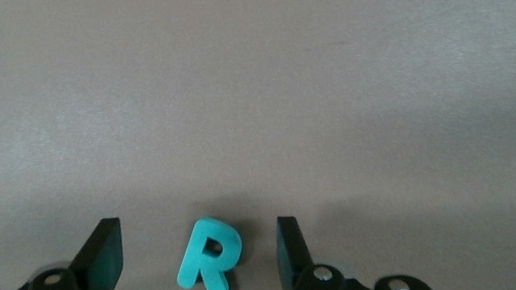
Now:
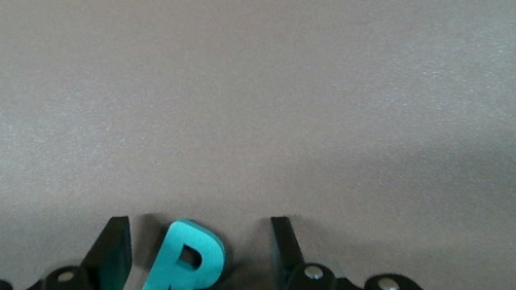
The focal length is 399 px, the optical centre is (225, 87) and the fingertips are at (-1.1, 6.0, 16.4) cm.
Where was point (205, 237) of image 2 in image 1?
[223, 229]
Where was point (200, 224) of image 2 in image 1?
[219, 219]
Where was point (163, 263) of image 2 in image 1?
[193, 251]
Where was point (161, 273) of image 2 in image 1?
[192, 259]
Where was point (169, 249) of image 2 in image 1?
[196, 240]
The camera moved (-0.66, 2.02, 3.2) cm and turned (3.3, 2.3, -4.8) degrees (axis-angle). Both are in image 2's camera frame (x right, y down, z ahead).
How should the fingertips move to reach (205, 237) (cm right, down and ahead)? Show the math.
In image 1: (223, 229)
Lens distortion: small
Without the rotation = (223, 229) rotated by (-3.3, -2.3, 4.8) degrees = (194, 254)
Disparity in y = 254 - 237 = 17 px
Pixels from centre = 254 - 87 = 167 px
Depth = (focal length × move down - pixels from centre × move ahead) / disparity = (399 × 2.02 - 167 × 3.2) / 17 = (805.98 - 534.4) / 17 = 271.58 / 17 = 16.0 cm
Right of the camera = (x - centre x) × depth / focal length = (205 - 225) × 16.0 / 399 = -0.8 cm
Down from the camera = (y - centre y) × depth / focal length = (237 - 87) × 16.0 / 399 = 6.0 cm
From the fingertips = (right, down, depth) - fingertips = (-0.8, 6.0, 16.0) - (-1.1, 6.0, 16.4) = (0.3, 0.0, -0.4) cm
Between the fingers? yes
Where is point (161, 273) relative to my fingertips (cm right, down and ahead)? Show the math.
In image 1: (192, 259)
Lens distortion: small
Without the rotation = (192, 259) rotated by (-3.3, -2.3, 4.8) degrees = (159, 284)
Disparity in y = 284 - 273 = 11 px
Pixels from centre = 284 - 87 = 197 px
Depth = (focal length × move down - pixels from centre × move ahead) / disparity = (399 × 2.02 - 197 × 3.2) / 11 = (805.98 - 630.4) / 11 = 175.58 / 11 = 16.0 cm
Right of the camera = (x - centre x) × depth / focal length = (161 - 225) × 16.0 / 399 = -2.6 cm
Down from the camera = (y - centre y) × depth / focal length = (273 - 87) × 16.0 / 399 = 7.5 cm
From the fingertips = (right, down, depth) - fingertips = (-2.6, 7.5, 16.0) - (-1.1, 6.0, 16.4) = (-1.5, 1.5, -0.4) cm
Between the fingers? maybe
